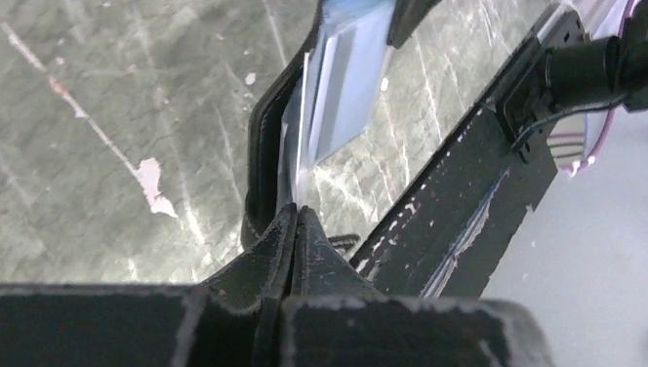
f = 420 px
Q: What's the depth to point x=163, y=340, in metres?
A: 0.032 m
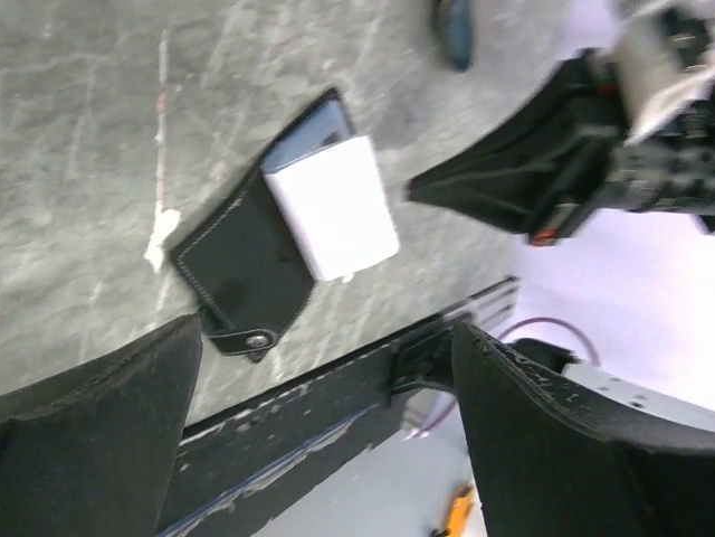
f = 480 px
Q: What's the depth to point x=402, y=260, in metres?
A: 0.459 m
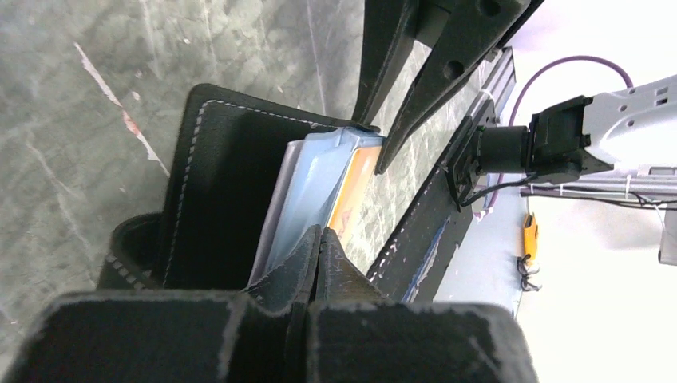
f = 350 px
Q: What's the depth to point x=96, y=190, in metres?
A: 0.133 m
